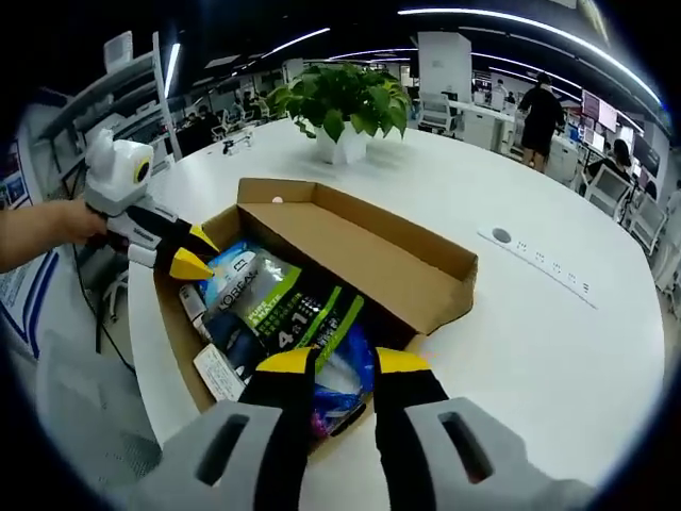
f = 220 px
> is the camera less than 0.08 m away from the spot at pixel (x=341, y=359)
no
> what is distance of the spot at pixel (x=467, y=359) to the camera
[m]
The spot at pixel (x=467, y=359) sits about 0.195 m away.
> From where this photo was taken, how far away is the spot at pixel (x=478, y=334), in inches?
It's 8.4 in away.
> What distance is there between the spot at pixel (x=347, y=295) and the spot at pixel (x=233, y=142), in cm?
Approximately 120.0 cm.
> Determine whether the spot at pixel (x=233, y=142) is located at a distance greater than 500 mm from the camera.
yes
